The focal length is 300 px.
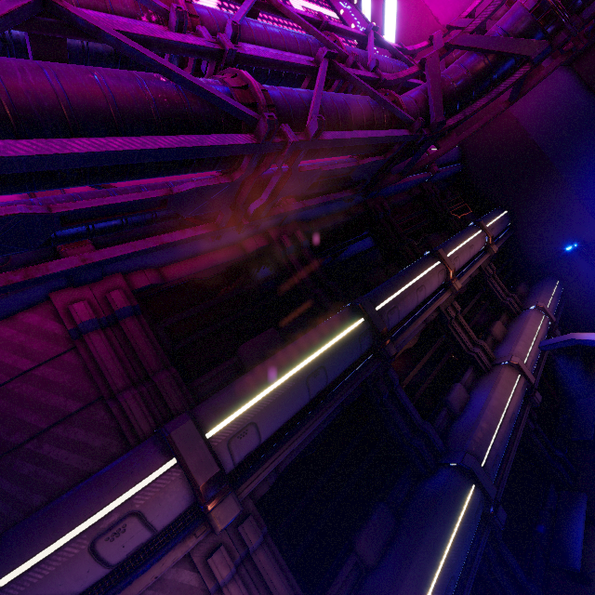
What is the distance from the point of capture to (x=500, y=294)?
14.0 metres

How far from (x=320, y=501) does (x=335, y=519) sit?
0.50 metres

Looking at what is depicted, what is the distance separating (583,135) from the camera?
14.7 m

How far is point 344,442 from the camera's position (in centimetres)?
728

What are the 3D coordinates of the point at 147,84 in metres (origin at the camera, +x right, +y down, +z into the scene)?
(-1.97, -2.80, 3.91)

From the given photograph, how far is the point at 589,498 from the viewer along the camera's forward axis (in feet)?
31.4

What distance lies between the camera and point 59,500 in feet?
13.2

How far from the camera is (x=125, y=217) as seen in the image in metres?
4.27

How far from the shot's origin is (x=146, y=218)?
511cm

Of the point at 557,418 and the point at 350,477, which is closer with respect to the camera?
the point at 350,477

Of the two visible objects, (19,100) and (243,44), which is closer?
(19,100)

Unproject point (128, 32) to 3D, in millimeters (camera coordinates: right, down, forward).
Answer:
(-2241, -3525, 3951)

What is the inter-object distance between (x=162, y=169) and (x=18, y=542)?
525 centimetres

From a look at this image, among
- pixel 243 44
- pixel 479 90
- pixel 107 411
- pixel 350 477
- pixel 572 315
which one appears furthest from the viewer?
pixel 572 315

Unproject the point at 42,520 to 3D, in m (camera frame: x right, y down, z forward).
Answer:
(-3.30, 2.88, 3.84)

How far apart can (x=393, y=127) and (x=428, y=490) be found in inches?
363

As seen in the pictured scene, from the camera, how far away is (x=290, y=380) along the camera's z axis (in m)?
5.81

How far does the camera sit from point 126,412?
16.0ft

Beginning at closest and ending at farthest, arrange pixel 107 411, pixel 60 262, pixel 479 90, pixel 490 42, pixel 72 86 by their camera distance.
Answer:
pixel 72 86
pixel 60 262
pixel 107 411
pixel 490 42
pixel 479 90

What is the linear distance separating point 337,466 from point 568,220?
17.5 metres

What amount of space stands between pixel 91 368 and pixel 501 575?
10570 mm

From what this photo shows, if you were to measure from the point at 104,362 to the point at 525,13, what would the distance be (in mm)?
13145
